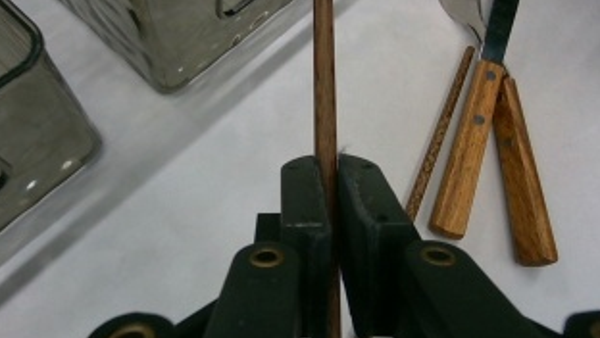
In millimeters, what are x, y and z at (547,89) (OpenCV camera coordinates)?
(144, -47, 244)

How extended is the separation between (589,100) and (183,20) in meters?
0.23

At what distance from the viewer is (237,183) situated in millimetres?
195

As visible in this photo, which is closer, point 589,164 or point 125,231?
point 125,231

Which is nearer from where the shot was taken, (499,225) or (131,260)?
(131,260)

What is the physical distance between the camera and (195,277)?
0.586 ft

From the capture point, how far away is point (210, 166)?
0.20m

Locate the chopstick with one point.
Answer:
(324,75)

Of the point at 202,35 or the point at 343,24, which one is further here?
the point at 343,24

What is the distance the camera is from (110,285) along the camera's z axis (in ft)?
0.56

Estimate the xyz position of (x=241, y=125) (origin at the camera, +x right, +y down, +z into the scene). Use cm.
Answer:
(-2.9, -2.1, 20.5)

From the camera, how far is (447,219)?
0.20m

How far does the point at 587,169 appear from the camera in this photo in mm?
230

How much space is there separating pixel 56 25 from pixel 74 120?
8.1 centimetres

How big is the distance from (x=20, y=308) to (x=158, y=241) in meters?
0.06

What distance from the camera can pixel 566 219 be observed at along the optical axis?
21.7cm

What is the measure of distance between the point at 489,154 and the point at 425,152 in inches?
1.40

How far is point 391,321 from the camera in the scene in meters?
0.07
